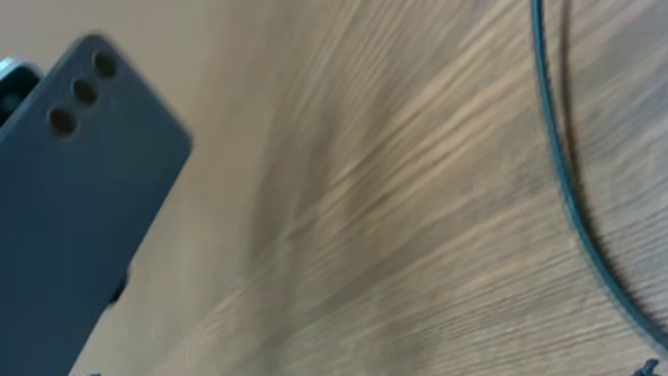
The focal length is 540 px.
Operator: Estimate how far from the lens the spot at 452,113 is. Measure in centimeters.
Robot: The camera is 25.8 cm from the spot at 452,113.
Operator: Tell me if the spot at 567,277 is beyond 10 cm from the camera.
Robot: yes
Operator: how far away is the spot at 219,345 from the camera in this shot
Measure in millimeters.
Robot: I'd say 552 mm.
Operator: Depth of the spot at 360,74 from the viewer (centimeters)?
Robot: The spot at 360,74 sits about 34.4 cm away.
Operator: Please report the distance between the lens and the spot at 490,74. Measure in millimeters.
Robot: Maybe 237 mm.
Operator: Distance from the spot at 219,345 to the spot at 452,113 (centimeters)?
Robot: Around 39.4 cm, point to point.
